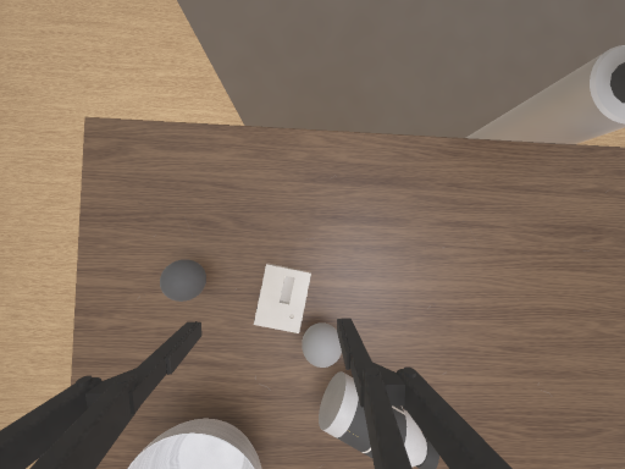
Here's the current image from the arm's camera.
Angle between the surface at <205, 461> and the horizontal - 0°
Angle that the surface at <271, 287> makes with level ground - 0°
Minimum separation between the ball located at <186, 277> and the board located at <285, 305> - 5.8 centimeters
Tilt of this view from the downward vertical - 2°
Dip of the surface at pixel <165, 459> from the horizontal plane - 44°
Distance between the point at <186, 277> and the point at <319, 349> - 14.6 centimeters
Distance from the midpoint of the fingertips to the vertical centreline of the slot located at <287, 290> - 0.4 centimeters
